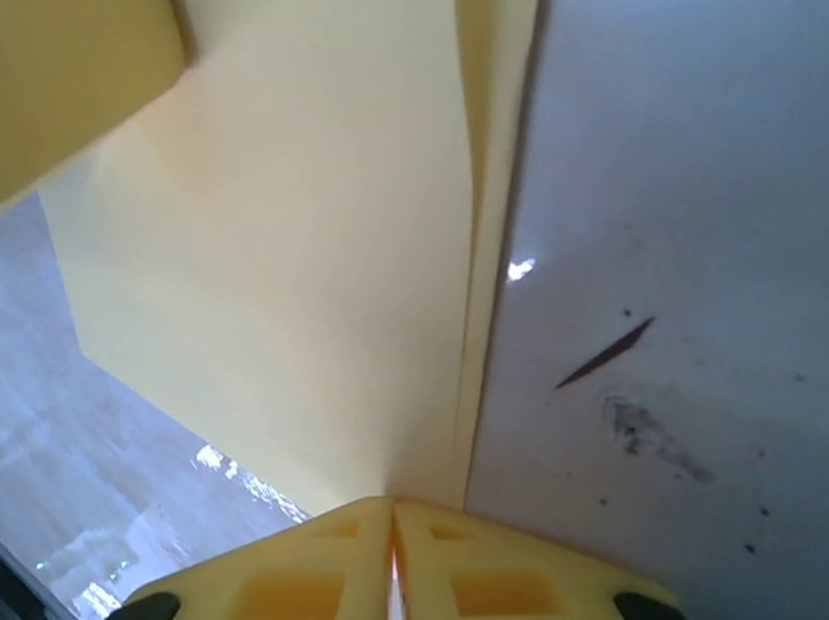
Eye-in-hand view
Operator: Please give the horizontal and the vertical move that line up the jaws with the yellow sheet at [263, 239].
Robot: left: 1.9 cm / up: 4.1 cm
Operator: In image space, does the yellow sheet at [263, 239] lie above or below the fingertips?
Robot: above
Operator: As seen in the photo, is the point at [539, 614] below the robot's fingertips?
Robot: yes
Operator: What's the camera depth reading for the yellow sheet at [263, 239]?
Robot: 8.5 cm
